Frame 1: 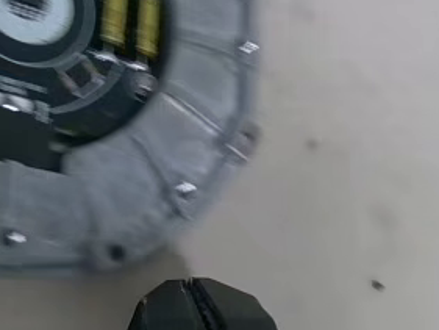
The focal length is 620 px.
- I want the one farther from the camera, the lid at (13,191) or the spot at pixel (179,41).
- the spot at pixel (179,41)
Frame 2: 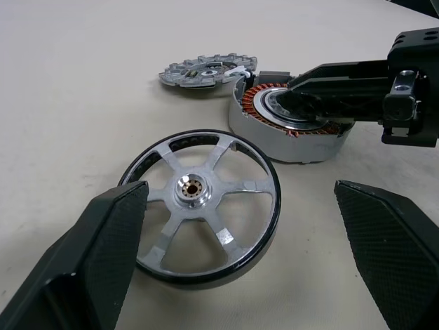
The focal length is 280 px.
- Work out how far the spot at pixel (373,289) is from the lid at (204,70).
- 227 mm
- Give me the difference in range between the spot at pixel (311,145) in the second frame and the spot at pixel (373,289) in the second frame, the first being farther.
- 99 mm
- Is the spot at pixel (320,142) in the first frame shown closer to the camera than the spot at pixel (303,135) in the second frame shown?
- yep
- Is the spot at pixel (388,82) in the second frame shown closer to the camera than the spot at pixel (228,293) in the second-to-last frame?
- nope
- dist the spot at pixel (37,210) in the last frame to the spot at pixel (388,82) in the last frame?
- 199 mm
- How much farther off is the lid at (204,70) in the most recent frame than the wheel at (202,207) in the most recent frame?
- 133 mm
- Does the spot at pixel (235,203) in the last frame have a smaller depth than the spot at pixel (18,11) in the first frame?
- nope
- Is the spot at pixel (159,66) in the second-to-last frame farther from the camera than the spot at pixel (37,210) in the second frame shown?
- nope
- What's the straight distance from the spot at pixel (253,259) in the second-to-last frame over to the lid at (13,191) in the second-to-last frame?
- 47 mm
